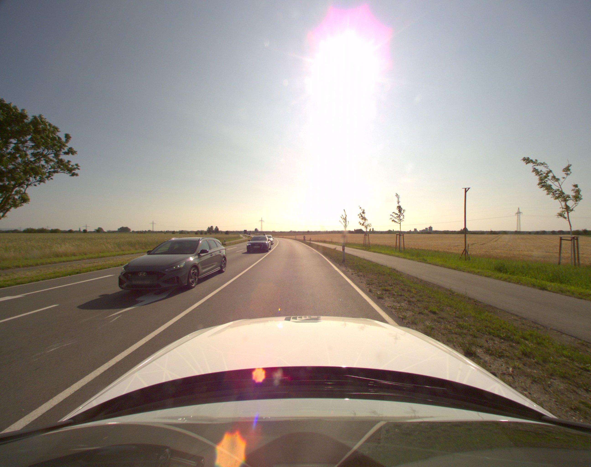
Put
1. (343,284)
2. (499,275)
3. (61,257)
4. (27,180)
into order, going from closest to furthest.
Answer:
1. (343,284)
2. (499,275)
3. (27,180)
4. (61,257)

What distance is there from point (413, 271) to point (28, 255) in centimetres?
2486

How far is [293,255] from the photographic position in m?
15.8

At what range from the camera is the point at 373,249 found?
25.5 metres

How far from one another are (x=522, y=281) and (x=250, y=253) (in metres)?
15.6

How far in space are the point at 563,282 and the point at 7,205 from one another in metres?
27.6

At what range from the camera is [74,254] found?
1838cm

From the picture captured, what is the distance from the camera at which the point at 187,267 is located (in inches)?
246

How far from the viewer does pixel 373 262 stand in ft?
40.3

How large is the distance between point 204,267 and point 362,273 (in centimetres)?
558

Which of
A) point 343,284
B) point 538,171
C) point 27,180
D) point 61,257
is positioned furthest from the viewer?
point 61,257

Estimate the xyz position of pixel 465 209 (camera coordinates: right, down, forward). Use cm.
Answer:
(1018, -138, 1357)

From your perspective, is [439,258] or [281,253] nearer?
[439,258]

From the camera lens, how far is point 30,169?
40.2ft

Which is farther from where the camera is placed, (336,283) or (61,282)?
(61,282)

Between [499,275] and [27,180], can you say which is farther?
[27,180]

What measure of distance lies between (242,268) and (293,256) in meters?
5.21

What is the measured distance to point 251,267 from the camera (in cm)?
1012

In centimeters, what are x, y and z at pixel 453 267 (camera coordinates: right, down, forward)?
(759, 174, 1093)

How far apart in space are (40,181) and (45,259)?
5536 mm

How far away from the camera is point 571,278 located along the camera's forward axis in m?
7.67

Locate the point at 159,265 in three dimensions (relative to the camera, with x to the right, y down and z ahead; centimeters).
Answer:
(-376, 89, 593)

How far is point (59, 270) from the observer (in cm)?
1108
